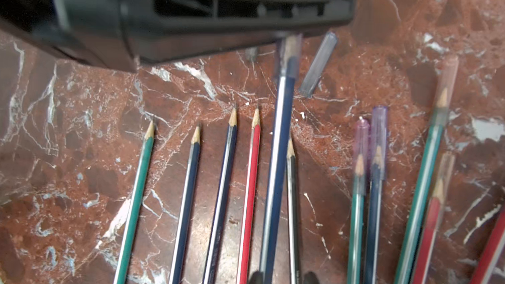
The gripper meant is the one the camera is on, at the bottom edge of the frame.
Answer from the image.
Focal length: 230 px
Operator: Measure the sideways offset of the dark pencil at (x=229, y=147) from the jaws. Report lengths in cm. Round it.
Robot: left by 4 centimetres
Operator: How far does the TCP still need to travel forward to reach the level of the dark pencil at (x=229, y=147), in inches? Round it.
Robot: 3 inches
